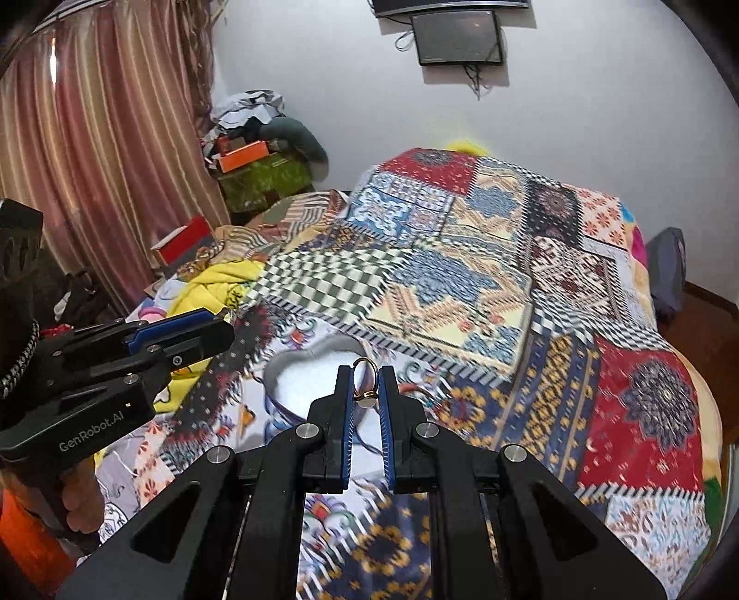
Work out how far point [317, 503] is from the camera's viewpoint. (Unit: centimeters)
18.5 centimeters
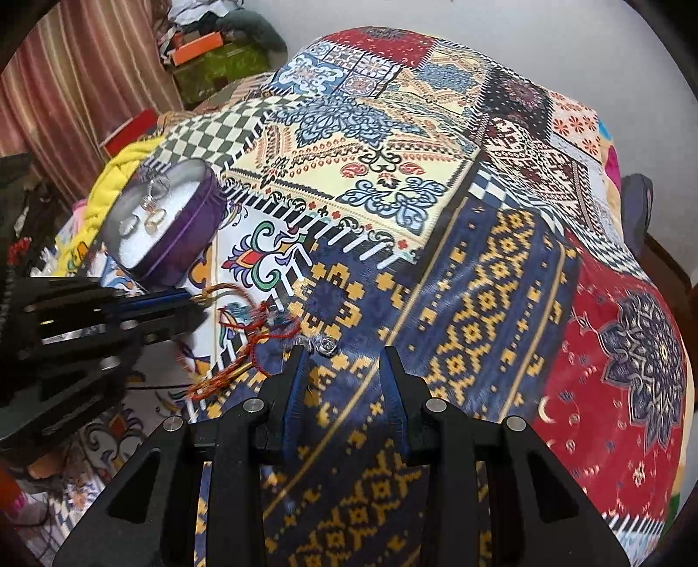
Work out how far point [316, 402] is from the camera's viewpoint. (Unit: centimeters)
11.9 centimeters
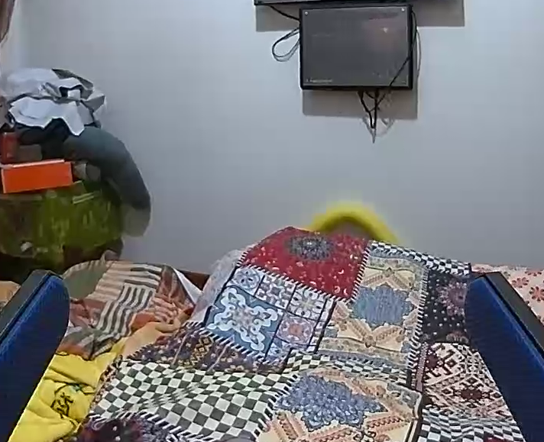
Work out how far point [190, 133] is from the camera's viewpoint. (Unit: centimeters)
188.4 centimeters
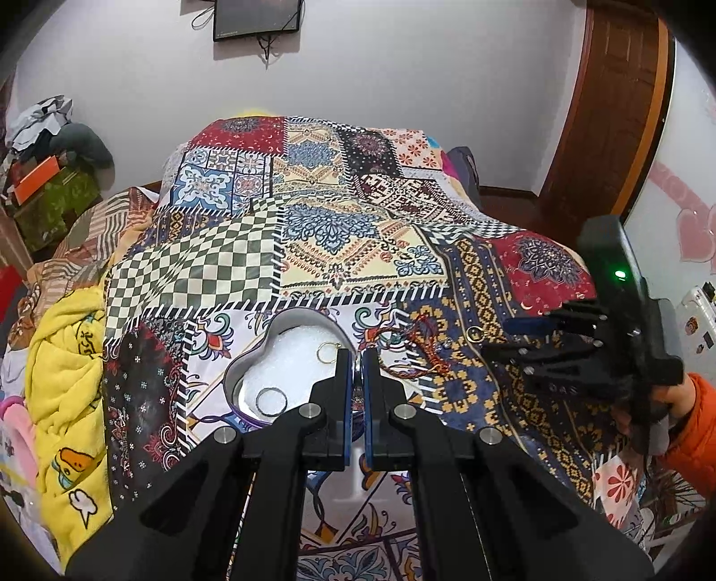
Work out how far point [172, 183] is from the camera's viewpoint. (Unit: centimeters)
43.9 centimeters
